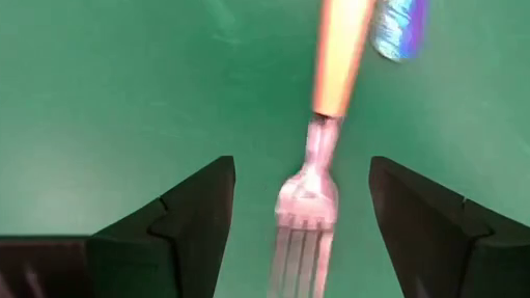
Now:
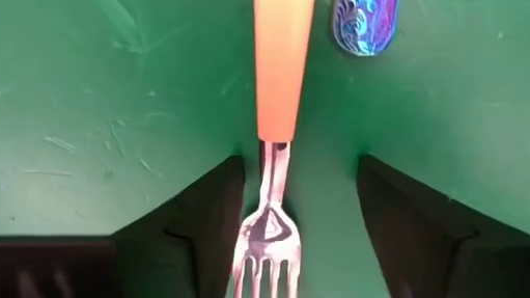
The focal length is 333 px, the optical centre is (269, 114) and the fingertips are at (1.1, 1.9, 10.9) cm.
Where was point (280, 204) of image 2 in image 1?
[325, 168]
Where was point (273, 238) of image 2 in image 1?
[313, 197]
